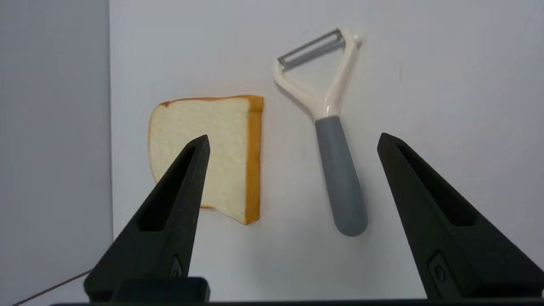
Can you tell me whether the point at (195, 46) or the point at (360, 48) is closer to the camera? point at (360, 48)
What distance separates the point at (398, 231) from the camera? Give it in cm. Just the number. 19.3
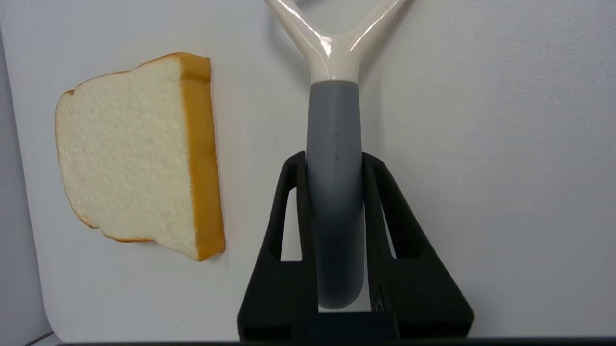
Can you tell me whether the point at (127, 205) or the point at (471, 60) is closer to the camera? point at (471, 60)
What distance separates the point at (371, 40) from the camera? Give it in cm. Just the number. 12.0
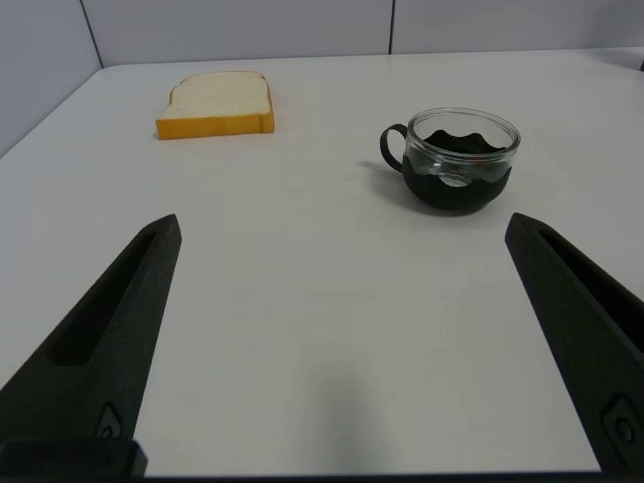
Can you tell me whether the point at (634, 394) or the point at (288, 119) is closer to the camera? point at (634, 394)
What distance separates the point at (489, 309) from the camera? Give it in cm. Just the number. 24.4
